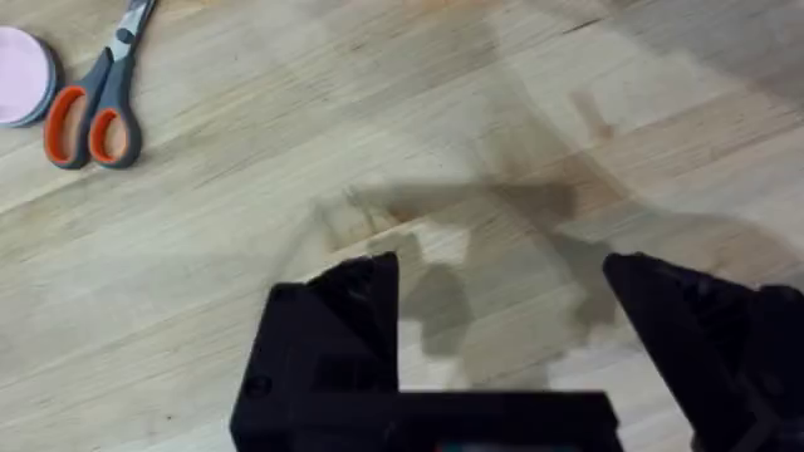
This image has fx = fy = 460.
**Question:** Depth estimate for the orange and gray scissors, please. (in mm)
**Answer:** 373 millimetres.

